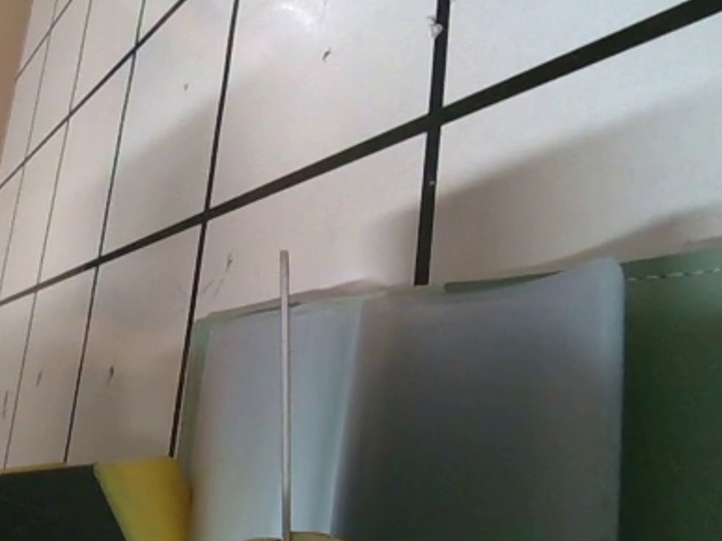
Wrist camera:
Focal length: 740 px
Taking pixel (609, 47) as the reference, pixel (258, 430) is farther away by 3.3 centimetres.
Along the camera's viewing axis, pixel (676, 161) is 10.8 centimetres out.
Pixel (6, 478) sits 13.9 centimetres from the camera.
